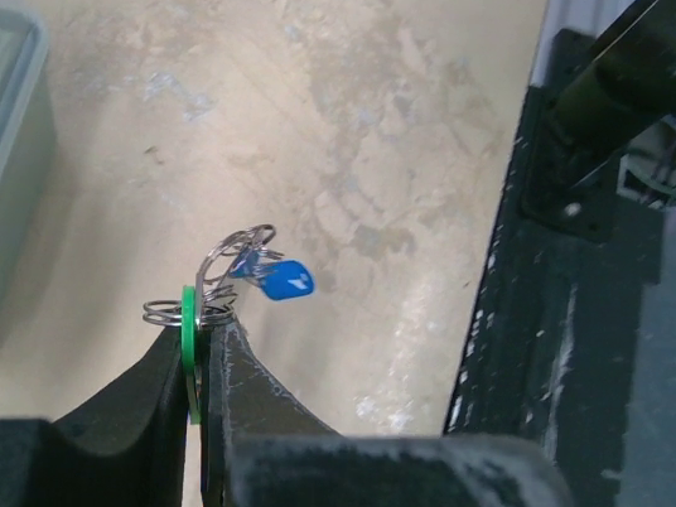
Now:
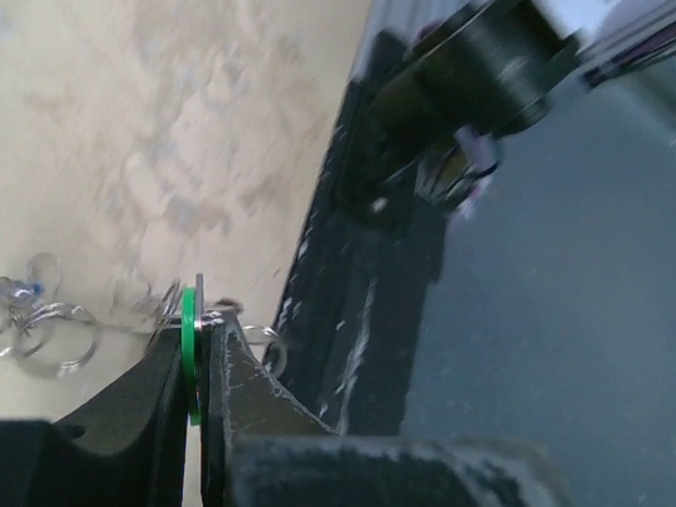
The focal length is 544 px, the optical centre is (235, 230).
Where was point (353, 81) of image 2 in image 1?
[533, 89]
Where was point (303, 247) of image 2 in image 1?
[492, 259]
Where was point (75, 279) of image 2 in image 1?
[282, 302]
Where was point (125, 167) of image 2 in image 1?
[315, 204]
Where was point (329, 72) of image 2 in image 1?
[504, 86]
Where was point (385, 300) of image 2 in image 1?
[591, 307]
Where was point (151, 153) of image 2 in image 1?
[336, 189]
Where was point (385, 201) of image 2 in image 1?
[579, 204]
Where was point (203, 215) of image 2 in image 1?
[389, 238]
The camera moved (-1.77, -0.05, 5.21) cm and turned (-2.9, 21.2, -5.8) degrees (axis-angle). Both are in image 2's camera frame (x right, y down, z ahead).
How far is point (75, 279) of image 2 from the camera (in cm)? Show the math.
In image 1: (282, 302)
Lens distortion: small
Corrected for the turn = (282, 302) rotated by (2.9, -21.2, 5.8) degrees = (70, 270)
Shift in y = 270 - 279 = -9 px, too small to triangulate
Depth ≈ 31.1 cm
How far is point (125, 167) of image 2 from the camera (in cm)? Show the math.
In image 1: (315, 204)
Lens distortion: small
Corrected for the turn = (315, 204) rotated by (2.9, -21.2, 5.8) degrees = (115, 173)
Shift in x = 115 - 125 = -10 px
Pixels from centre = 115 - 235 = -120 px
Depth = (focal length × move right - pixels from centre × move ahead) / shift = (544 × (-1.77) - (-120) × 5.21) / (-10) = (-962.88 - (-625.2)) / (-10) = -337.68 / (-10) = 33.8 cm
